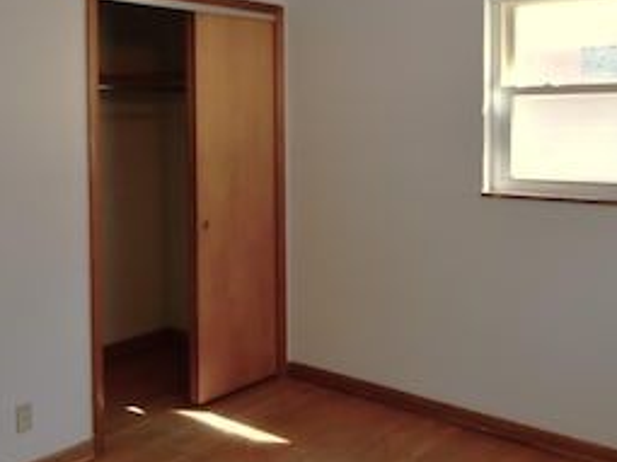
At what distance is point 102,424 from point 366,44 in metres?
2.24

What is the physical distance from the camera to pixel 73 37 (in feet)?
10.0

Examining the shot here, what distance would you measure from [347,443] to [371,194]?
4.00 feet

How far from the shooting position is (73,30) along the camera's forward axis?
3051 millimetres

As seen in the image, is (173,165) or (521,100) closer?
(521,100)

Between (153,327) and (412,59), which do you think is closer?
(412,59)

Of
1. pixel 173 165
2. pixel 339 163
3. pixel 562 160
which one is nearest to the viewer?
pixel 562 160

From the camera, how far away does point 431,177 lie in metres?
3.71

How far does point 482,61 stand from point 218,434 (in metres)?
2.13

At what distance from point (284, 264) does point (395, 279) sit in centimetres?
71

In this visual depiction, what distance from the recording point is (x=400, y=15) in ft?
12.2

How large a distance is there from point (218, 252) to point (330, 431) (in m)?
1.03

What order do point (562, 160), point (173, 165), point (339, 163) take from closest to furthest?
1. point (562, 160)
2. point (339, 163)
3. point (173, 165)

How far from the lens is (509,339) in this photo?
11.8 feet

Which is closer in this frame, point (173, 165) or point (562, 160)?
point (562, 160)

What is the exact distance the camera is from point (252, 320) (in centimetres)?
420

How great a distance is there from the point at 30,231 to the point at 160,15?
7.01ft

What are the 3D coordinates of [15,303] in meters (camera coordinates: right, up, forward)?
(-1.18, -0.29, 2.99)

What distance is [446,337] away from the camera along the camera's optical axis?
12.5ft

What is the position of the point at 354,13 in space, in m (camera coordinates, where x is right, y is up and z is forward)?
(0.23, 1.15, 3.87)

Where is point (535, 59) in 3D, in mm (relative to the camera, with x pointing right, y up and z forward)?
(1025, 791, 3452)

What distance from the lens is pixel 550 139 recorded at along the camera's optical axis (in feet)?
11.3

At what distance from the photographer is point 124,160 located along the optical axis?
183 inches
